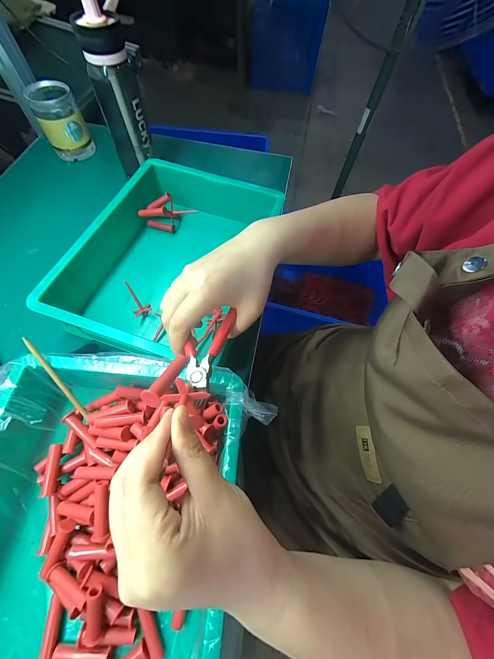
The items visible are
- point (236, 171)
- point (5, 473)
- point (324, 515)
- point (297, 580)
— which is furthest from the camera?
point (236, 171)

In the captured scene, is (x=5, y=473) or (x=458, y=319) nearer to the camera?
(x=458, y=319)

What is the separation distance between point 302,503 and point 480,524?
25.0 centimetres

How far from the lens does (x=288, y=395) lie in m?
0.43

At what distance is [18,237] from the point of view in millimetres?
474

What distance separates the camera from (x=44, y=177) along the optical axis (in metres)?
0.55

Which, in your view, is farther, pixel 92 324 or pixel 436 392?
pixel 92 324

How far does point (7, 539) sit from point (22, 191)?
0.58 metres

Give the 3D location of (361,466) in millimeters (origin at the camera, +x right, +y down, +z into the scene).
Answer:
(136, 162, 310)

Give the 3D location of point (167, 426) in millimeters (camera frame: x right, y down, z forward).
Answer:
(-49, 61, 163)

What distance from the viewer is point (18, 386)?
0.28 meters

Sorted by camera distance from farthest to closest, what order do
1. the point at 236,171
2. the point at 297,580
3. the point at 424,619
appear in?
the point at 236,171, the point at 424,619, the point at 297,580

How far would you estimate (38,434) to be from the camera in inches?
11.66

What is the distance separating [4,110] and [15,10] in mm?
308

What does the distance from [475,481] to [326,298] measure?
3.783ft

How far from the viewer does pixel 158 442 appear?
0.15 metres

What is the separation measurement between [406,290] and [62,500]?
1.303ft

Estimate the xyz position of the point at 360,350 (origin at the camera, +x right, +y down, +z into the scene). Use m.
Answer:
(0.153, 0.028, 0.352)

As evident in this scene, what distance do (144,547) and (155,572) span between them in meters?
0.01

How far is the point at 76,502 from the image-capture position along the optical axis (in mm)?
285

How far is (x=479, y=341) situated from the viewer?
193 millimetres

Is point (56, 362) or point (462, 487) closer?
point (462, 487)

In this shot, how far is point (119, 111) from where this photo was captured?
45.4 cm
